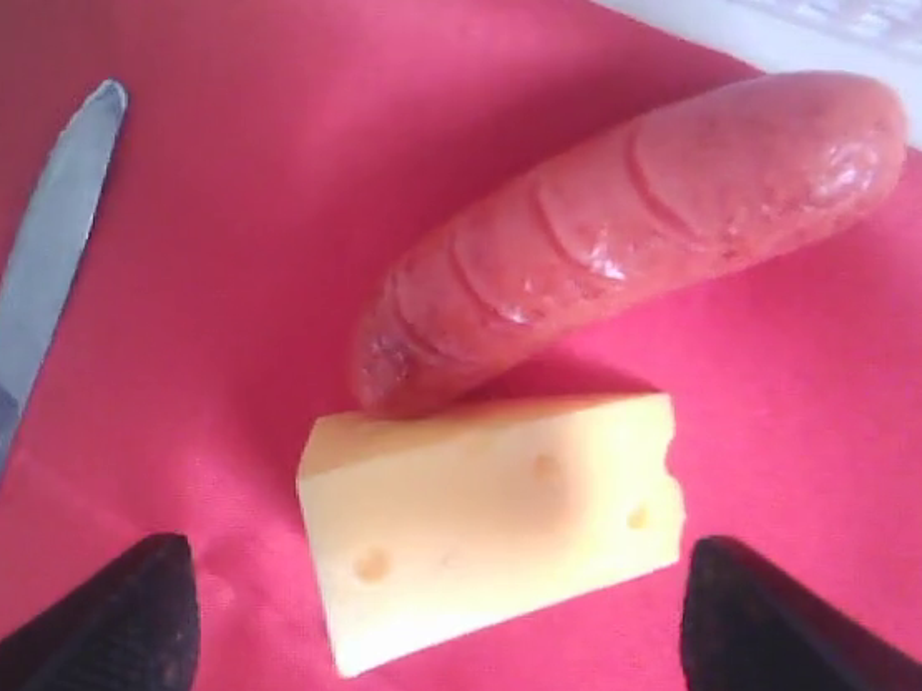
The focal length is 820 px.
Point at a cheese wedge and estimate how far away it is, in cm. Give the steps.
Location: (492, 524)
Endpoints: (476, 411), (520, 614)
Span in pixels = √((520 - 476)² + (614 - 411)²) = 208 px
Physical span ≈ 3.5 cm
Distance = focal length × physical span / span in pixels = 820 × 3.5 / 208 = 13.8 cm
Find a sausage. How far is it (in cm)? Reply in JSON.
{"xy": [638, 225], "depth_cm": 12.4}
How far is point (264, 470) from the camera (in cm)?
17.4
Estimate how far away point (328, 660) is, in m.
0.18
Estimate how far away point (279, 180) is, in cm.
16.3
